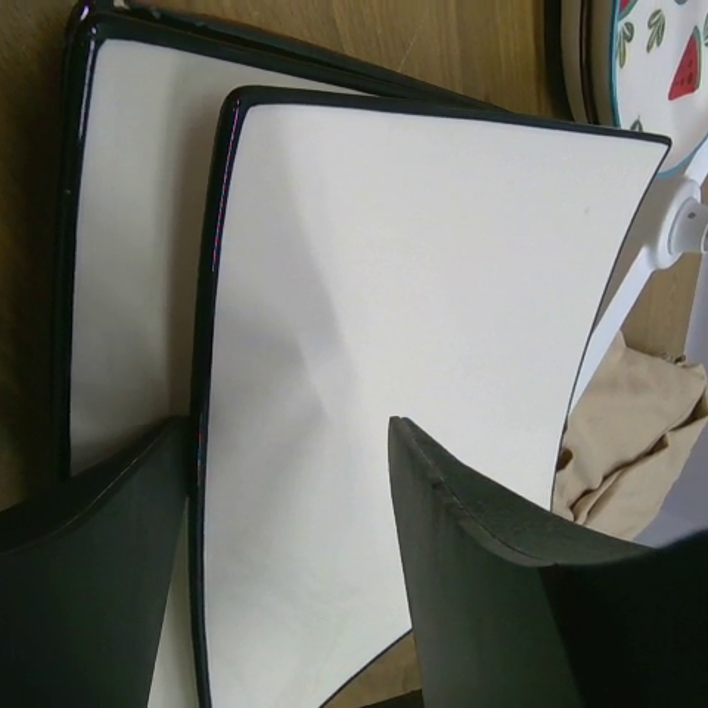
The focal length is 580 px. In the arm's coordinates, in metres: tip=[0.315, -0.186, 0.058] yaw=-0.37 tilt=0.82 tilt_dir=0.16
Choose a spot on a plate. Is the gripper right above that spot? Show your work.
Plate: pixel (670, 59)
Going straight down, the gripper lands at: (267, 420)
Error right in the picture ≈ 0.278 m
Error up in the picture ≈ 0.083 m
Picture right, in the arm's axes = (cos(yaw), sin(yaw)) = (cos(-0.37), sin(-0.37)) = (0.932, -0.362)
Picture up, in the arm's axes = (-sin(yaw), cos(yaw)) = (0.362, 0.932)
Move = error right * picture right + error up * picture up = 0.278 * (0.932, -0.362) + 0.083 * (0.362, 0.932) = (0.289, -0.023) m
Goal = tip + move = (0.315, -0.186) + (0.289, -0.023) = (0.604, -0.209) m
Length of the move = sqrt(0.289^2 + (-0.023)^2) = 0.290 m
Lined up (within 0.02 m)? 0.290 >= 0.02, so no
